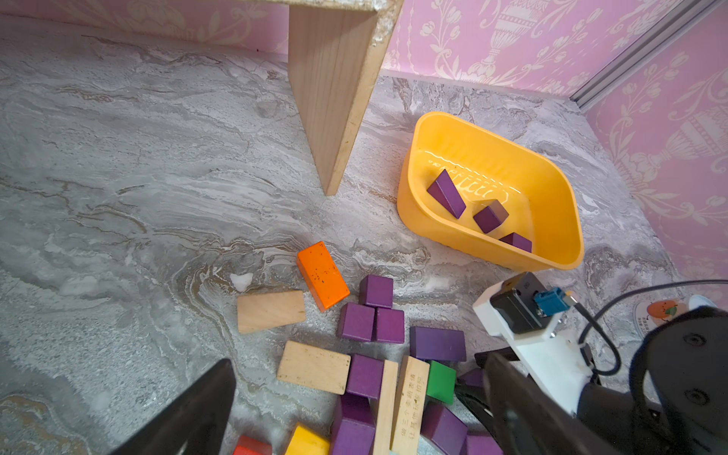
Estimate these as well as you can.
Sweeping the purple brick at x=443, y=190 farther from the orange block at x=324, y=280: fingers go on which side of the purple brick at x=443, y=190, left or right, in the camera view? left
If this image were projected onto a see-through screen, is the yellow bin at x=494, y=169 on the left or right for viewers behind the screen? left
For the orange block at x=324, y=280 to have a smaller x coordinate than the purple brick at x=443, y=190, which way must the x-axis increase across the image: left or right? right
